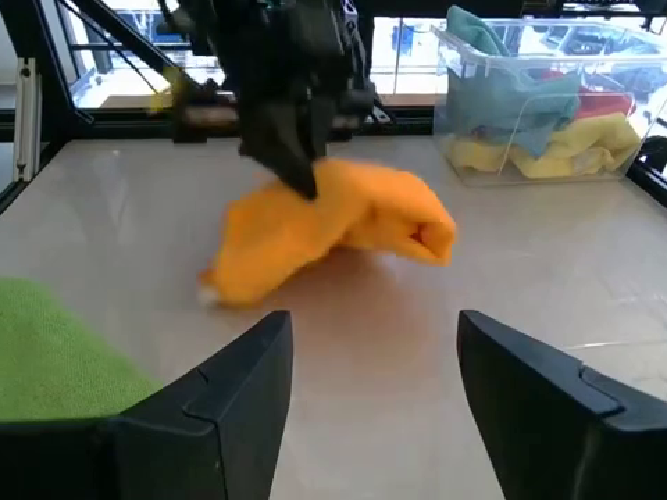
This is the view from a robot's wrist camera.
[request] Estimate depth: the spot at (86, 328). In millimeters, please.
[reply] 308
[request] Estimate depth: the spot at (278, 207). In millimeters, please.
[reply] 332
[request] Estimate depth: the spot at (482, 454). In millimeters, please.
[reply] 268
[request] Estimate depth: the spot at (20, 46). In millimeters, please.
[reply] 525
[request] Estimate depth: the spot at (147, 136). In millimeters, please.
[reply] 607
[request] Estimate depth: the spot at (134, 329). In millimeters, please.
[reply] 337
